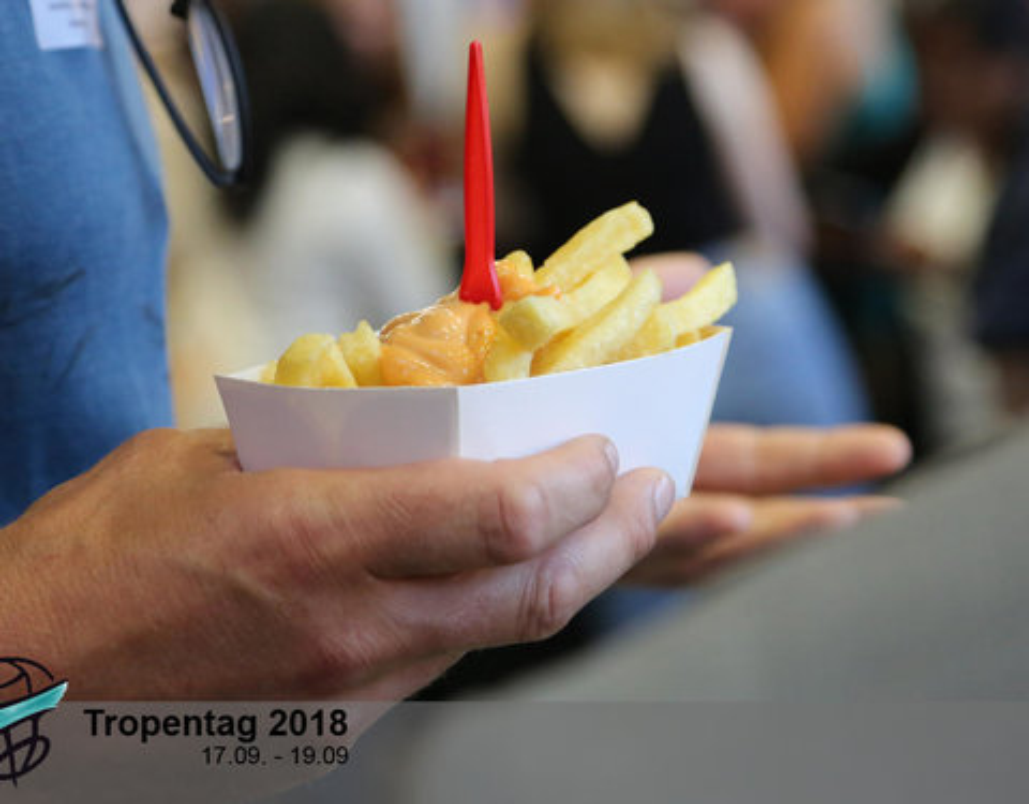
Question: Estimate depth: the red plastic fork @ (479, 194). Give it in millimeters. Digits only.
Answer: 431

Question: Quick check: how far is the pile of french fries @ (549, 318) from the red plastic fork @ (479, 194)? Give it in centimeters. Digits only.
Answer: 3.4

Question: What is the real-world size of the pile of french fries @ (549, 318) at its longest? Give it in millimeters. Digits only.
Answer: 126

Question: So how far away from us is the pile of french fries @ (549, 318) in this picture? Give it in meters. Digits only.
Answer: 0.435

